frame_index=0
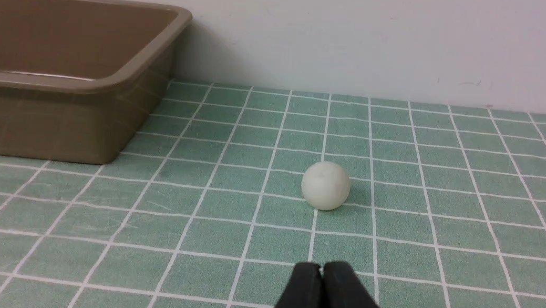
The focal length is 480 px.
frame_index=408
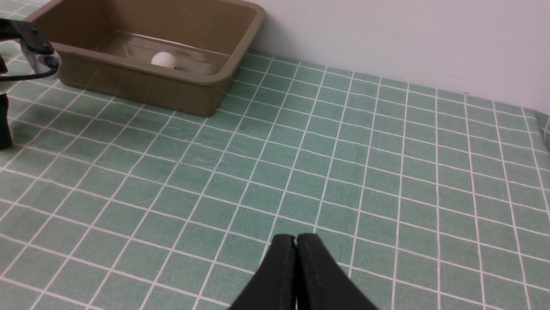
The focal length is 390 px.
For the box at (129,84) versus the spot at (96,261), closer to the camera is the spot at (96,261).
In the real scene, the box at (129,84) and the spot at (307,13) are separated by 30.8 centimetres, point to point.
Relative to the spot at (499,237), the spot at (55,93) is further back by 10.5 centimetres.
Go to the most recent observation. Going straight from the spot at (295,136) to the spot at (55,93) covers 36.6 centimetres.
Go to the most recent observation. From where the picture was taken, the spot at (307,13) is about 65.2 centimetres away.
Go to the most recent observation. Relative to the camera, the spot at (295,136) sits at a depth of 57.4 centimetres.
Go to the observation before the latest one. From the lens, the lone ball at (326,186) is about 37.7 centimetres away.
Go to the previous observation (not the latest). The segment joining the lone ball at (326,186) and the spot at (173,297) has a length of 14.2 centimetres.
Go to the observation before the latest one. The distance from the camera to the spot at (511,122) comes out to 55.2 centimetres.
